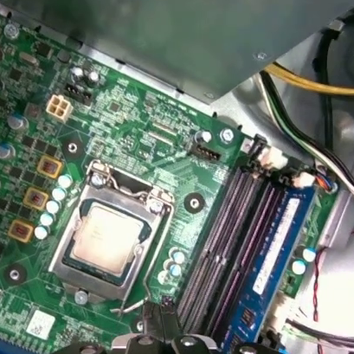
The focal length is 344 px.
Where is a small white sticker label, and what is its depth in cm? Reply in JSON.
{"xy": [38, 324], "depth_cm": 18.5}
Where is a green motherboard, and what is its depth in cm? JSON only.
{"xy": [132, 112], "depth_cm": 19.4}
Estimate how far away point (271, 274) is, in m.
0.175
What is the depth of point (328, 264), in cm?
22.3
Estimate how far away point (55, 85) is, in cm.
18.8
